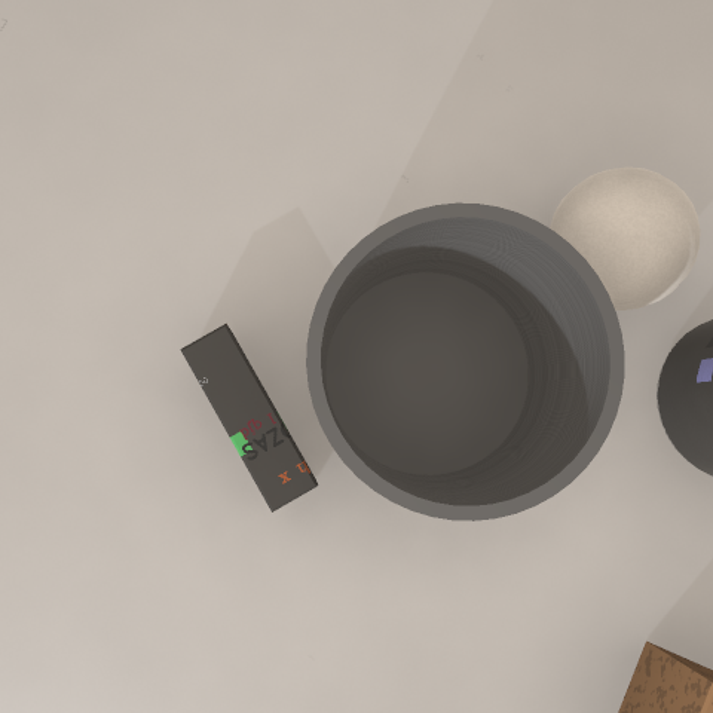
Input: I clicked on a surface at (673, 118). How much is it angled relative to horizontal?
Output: Approximately 0 deg.
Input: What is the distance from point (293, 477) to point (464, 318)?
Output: Approximately 7.8 centimeters.
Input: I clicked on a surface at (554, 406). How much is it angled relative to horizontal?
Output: Approximately 86 deg.
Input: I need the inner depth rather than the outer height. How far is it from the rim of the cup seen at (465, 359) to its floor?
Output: Approximately 5.9 centimeters.
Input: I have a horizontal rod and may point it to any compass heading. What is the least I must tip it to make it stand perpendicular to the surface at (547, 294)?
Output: Approximately 3 deg.
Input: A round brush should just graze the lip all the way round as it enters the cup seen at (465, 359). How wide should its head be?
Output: Approximately 7.3 centimeters.
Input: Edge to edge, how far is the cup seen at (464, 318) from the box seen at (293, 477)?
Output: Approximately 1.0 centimeters.
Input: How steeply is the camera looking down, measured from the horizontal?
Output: Approximately 84 deg.
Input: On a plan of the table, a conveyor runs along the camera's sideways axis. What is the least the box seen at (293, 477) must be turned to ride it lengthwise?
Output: Approximately 60 deg.
